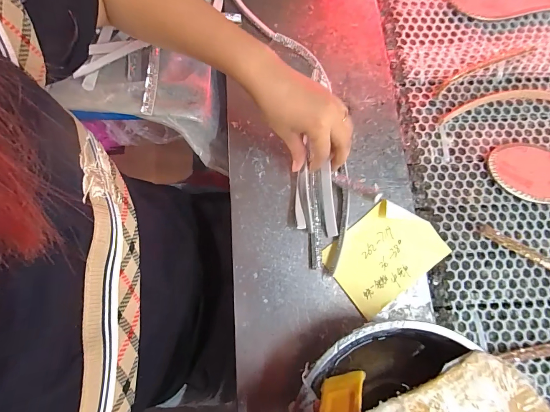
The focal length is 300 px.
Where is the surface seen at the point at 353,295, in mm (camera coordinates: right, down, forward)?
(93, 105, 356)

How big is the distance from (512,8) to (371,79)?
270 mm

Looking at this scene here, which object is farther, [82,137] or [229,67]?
[229,67]

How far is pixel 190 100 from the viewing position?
412mm

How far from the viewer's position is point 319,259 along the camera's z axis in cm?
35.9

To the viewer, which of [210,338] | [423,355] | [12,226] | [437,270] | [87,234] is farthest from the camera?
[210,338]

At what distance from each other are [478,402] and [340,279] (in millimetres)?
163

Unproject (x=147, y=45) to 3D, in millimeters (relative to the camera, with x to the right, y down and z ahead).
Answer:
(-175, -220, 412)

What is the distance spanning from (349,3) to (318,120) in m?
0.287

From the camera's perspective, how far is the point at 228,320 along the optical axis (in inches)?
17.66

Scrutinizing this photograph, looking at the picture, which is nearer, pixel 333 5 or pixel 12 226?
pixel 12 226

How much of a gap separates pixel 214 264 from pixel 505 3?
613 millimetres

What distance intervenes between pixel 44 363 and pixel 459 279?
1.383 ft

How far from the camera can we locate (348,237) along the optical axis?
37.2 cm

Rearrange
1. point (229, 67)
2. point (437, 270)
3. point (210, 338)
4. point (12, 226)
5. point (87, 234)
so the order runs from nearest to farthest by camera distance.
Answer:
point (12, 226), point (87, 234), point (229, 67), point (437, 270), point (210, 338)

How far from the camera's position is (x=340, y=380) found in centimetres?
27.4

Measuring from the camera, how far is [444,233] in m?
0.391

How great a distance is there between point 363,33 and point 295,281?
0.378 meters

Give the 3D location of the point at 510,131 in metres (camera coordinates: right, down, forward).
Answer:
(0.345, -0.109, 0.441)

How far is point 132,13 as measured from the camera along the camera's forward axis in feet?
0.993

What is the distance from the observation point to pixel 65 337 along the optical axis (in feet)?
0.648

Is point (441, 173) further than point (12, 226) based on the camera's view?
Yes

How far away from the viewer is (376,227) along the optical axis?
0.375 m
